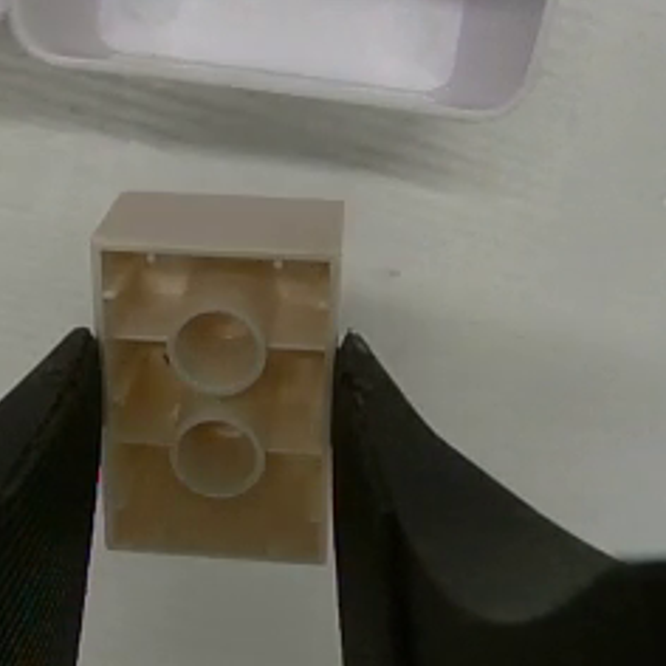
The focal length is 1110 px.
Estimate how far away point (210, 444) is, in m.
0.147
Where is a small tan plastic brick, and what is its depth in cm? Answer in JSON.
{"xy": [218, 286], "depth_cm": 14.2}
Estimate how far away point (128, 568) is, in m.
0.290
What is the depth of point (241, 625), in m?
0.292
